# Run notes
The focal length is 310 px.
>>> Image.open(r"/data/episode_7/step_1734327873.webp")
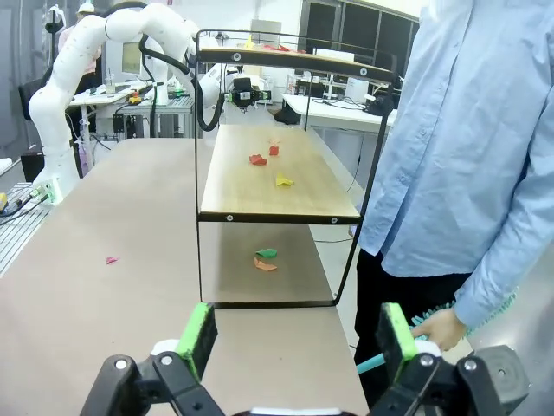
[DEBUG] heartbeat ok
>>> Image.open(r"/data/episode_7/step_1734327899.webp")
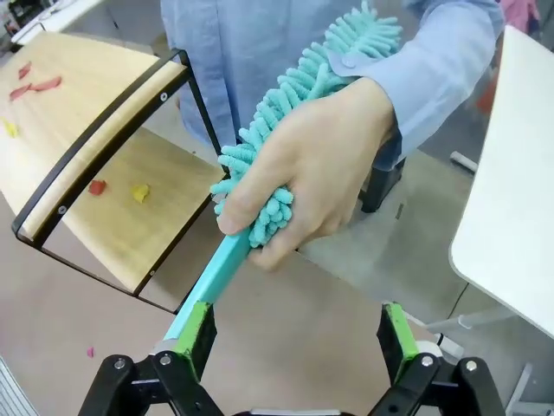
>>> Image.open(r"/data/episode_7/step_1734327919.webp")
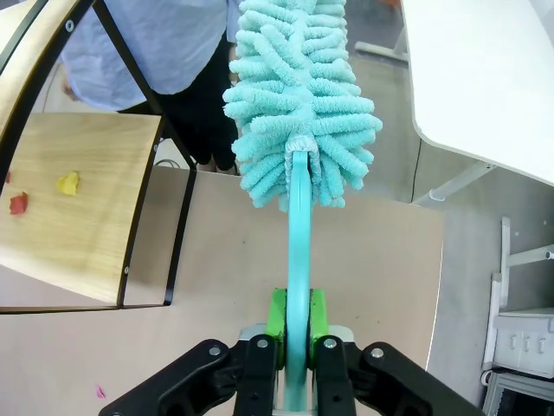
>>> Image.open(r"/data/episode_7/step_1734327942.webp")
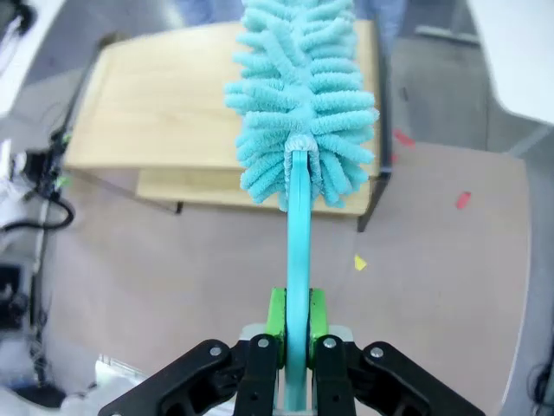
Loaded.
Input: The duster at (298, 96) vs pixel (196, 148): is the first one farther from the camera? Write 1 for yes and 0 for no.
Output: 0
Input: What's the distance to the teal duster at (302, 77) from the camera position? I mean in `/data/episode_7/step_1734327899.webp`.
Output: Its depth is about 9.0 inches.
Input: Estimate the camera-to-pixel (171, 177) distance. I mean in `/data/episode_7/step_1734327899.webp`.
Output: 16.4 inches from the camera.
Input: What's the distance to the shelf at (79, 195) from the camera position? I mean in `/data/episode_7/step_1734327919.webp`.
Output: The depth is 11.2 inches.
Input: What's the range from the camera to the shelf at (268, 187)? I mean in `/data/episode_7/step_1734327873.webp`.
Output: 17.0 inches, roughly.
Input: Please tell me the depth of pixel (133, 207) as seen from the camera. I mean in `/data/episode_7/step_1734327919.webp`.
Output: Close to 11.2 inches.
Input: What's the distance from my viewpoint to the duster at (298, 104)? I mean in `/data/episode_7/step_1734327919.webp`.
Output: That's 5.1 inches.
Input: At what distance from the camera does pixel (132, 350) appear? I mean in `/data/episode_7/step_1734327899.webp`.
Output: The depth is 18.5 inches.
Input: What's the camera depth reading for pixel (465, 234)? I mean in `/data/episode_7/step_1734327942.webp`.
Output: Roughly 21.8 inches.
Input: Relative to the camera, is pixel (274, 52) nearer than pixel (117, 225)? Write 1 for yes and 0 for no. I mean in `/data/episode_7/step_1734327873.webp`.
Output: 1
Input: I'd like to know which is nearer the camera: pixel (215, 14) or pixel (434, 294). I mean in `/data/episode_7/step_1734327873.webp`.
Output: That's pixel (434, 294).
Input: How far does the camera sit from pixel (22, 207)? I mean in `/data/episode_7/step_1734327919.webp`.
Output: 10.9 inches from the camera.
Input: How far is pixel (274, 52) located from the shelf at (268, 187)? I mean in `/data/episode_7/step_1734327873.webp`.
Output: Estimated: 7.7 inches.
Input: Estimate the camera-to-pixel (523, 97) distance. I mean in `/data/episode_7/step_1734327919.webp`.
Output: I'd estimate 21.1 inches.
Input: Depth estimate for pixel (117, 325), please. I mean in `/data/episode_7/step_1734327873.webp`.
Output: 15.1 inches from the camera.
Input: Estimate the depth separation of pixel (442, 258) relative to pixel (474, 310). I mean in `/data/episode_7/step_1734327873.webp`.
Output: It's 3.1 inches deeper.
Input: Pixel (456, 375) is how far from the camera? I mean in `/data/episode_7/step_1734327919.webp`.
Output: Looks like 48.0 inches.
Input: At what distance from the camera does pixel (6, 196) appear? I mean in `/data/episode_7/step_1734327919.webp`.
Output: Maybe 11.2 inches.
